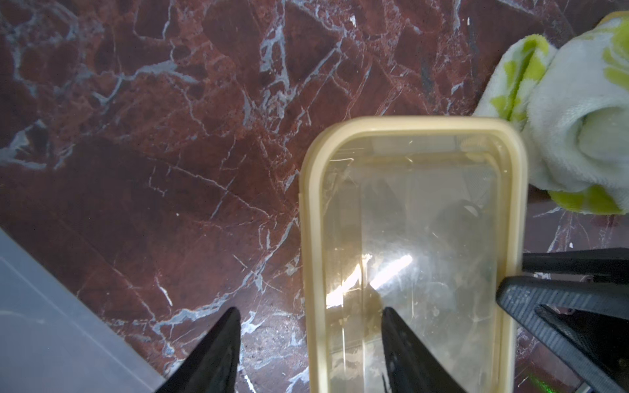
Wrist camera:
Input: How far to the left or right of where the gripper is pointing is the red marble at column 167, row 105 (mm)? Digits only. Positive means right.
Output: -84
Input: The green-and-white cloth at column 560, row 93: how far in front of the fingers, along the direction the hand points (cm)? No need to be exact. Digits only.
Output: 10
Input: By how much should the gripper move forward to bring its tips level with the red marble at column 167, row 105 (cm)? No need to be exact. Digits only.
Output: 7
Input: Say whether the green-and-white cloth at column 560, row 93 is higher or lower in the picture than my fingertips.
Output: higher
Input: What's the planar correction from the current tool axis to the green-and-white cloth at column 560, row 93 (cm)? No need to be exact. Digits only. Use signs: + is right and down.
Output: (17, -8)
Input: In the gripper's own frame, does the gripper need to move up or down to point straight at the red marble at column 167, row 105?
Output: up
